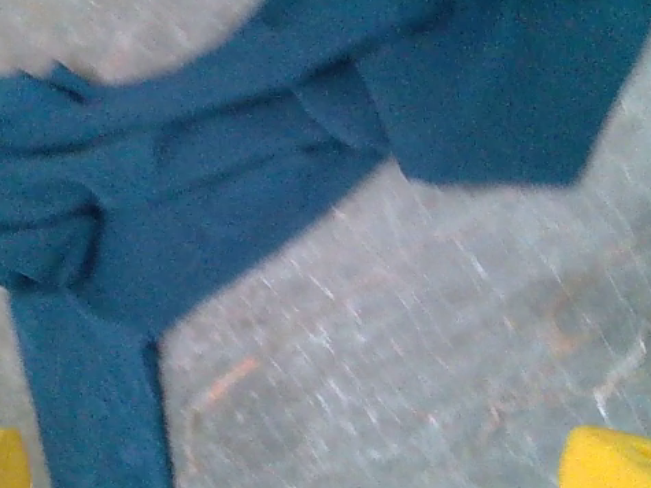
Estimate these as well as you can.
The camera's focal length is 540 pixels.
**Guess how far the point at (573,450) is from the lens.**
around 9.2 cm

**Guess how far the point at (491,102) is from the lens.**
around 26.4 cm

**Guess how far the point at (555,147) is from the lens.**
around 25.3 cm

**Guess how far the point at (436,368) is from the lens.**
around 28.6 cm

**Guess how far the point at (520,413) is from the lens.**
around 26.5 cm

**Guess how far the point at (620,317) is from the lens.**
around 24.3 cm

